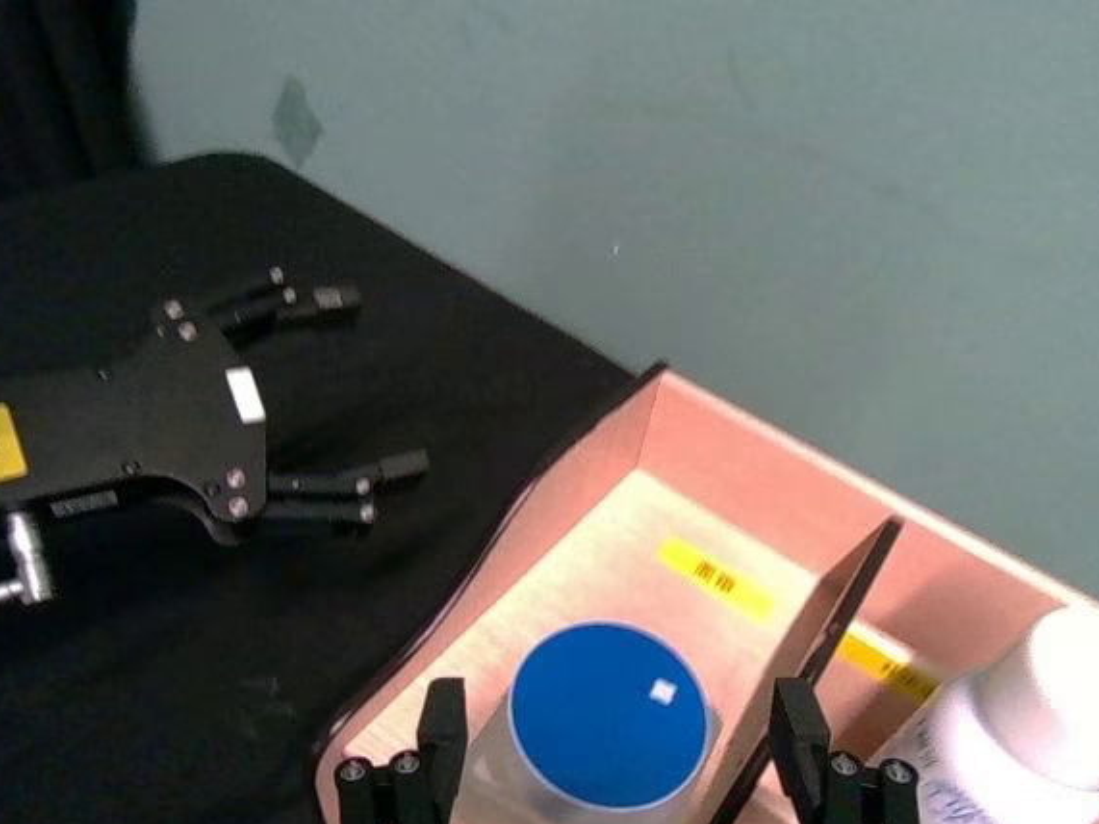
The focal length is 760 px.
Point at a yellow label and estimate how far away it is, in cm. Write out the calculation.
Pixel: (680, 557)
Opposite edges: (662, 547), (770, 610)
Span in the image = sqrt((770 - 662)^2 + (610 - 547)^2) = 125 px
Physical span ≈ 4.9 cm
Distance from the camera = focal length * physical span / span in the image = 760 * 4.9 / 125 = 29.8 cm
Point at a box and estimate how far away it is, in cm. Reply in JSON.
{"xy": [686, 520], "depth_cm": 32.5}
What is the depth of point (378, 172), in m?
0.611
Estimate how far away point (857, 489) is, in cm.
28.0
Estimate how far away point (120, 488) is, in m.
0.242
